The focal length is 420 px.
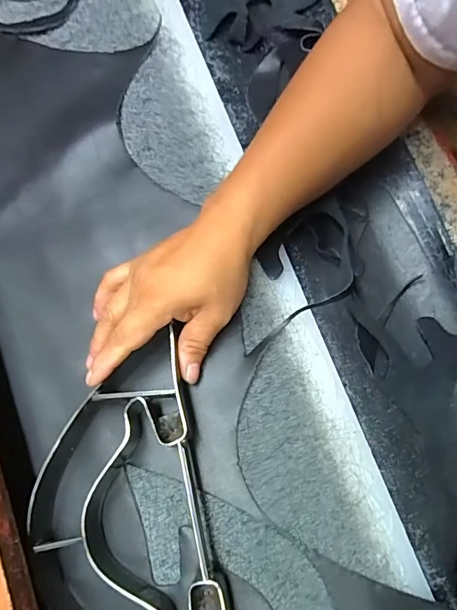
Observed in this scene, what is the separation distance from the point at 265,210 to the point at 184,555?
26.1cm

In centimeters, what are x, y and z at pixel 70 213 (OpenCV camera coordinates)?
(-13.5, -7.5, 39.7)

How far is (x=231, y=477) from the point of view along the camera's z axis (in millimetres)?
308

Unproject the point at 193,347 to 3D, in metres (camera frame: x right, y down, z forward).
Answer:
(-0.025, 0.035, 0.323)

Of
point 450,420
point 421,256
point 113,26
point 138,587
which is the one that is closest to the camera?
point 138,587

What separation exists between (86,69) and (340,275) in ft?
1.02

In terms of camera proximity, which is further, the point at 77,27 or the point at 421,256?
the point at 77,27

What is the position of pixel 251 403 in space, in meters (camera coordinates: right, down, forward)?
(0.019, 0.080, 0.327)

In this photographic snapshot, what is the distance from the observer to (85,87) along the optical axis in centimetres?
44.3

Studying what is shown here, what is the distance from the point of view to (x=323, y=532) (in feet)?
0.95

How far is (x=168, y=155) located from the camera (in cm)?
41.1

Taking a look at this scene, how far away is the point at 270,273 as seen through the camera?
1.181 feet

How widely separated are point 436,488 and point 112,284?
31.0cm

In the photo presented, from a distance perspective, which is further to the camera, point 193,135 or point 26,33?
point 26,33

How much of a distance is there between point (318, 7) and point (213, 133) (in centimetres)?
18.4

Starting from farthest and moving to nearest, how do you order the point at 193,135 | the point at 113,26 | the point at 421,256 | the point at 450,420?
the point at 113,26 → the point at 193,135 → the point at 421,256 → the point at 450,420

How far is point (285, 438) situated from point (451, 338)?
0.17m

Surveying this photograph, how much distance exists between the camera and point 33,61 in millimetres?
458

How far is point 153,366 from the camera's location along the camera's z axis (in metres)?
0.35

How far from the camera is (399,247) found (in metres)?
0.39

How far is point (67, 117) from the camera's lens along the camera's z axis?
1.413 ft

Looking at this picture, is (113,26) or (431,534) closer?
(431,534)

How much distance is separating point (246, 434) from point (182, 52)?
365 millimetres
